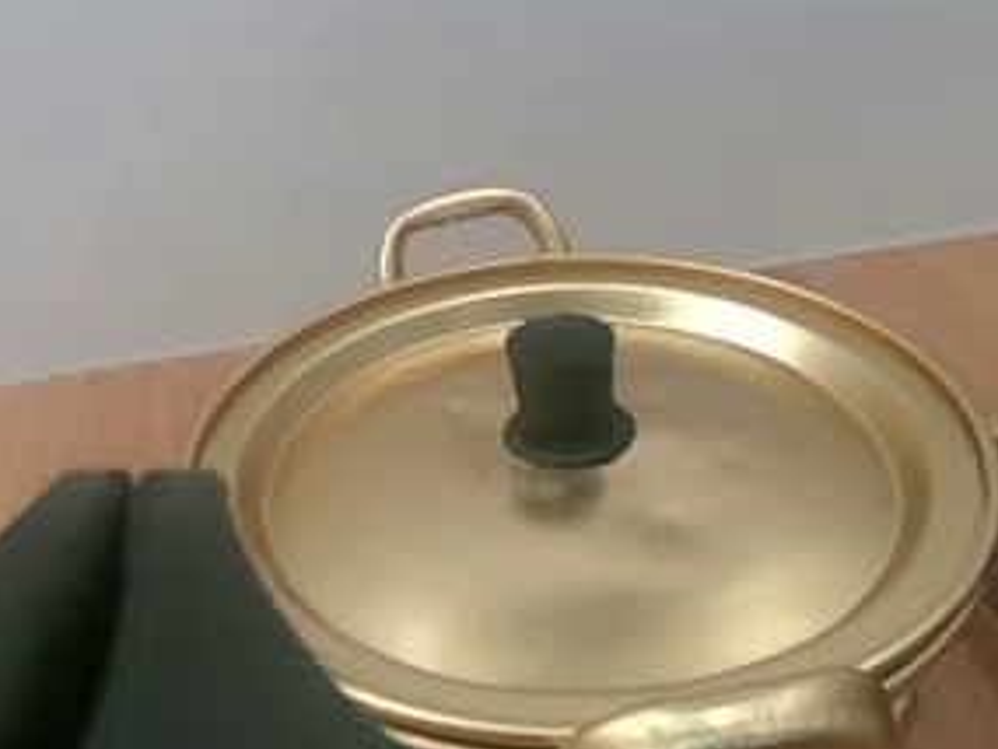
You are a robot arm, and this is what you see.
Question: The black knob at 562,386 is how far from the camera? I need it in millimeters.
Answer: Approx. 282 mm.

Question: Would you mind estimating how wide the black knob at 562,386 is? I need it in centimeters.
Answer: Approx. 2 cm.

